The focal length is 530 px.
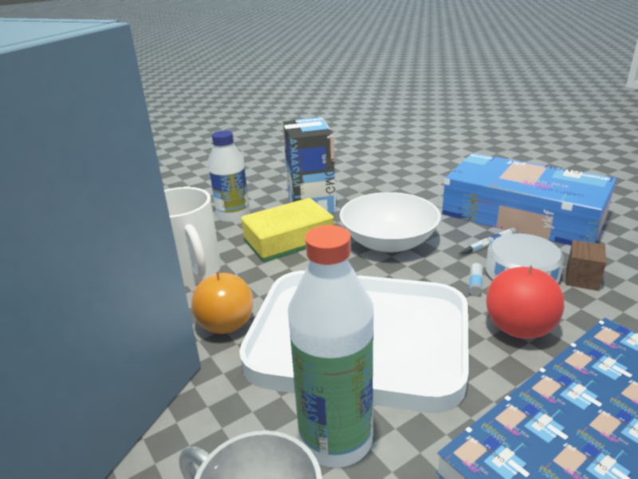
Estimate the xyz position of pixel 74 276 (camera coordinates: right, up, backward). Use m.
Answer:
(-0.165, -0.025, -0.358)

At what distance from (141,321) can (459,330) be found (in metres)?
0.319

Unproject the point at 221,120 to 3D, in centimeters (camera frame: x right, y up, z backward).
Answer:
(-22.9, 28.0, -123.9)

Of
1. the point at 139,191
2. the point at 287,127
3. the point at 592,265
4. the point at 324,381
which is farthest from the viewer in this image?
the point at 287,127

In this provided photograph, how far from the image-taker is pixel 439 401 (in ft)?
1.503

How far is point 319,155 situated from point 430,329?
31.4cm

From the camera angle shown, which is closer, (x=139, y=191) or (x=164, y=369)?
(x=139, y=191)

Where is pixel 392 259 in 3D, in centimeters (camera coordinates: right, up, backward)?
(9.6, -2.6, -68.4)

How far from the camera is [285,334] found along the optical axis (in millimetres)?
562

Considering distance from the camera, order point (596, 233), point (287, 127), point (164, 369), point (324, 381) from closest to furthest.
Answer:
1. point (324, 381)
2. point (164, 369)
3. point (596, 233)
4. point (287, 127)

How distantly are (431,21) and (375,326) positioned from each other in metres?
2.149

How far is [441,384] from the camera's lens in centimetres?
49.0

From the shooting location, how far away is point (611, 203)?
79.3cm

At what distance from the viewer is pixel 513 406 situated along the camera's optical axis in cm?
43.7

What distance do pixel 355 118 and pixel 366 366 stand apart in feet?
2.956

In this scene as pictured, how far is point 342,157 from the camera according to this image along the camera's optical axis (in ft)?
3.281

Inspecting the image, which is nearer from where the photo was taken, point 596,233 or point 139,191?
point 139,191

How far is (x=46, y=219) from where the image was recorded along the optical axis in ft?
1.081

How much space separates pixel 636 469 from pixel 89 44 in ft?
1.568

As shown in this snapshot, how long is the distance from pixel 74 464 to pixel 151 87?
1.346 metres

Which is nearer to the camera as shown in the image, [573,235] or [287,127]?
[573,235]

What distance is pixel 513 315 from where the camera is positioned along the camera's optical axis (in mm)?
512

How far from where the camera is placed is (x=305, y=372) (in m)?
0.381
